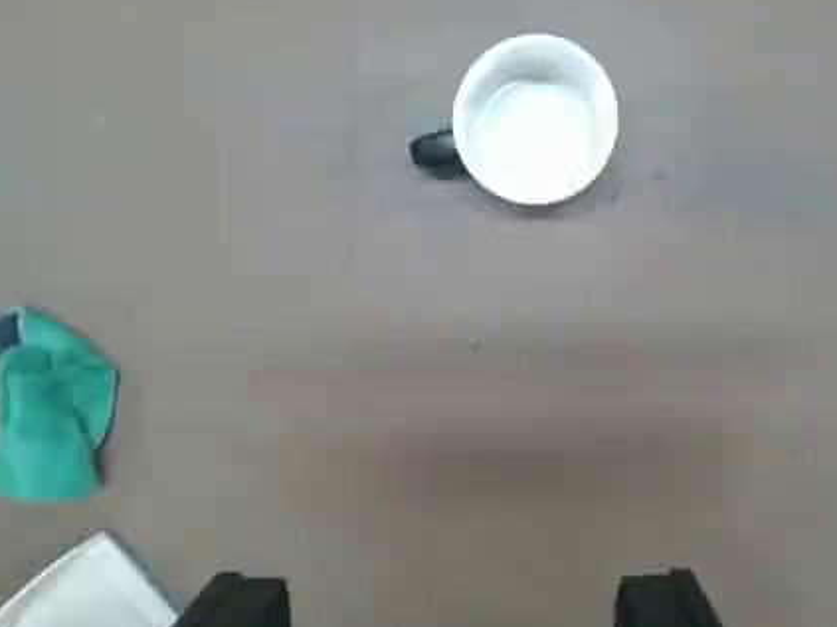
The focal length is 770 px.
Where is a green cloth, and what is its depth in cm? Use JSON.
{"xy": [54, 382], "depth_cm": 52.5}
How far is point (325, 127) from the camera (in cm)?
52.3
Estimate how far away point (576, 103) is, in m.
0.506
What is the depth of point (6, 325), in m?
0.541
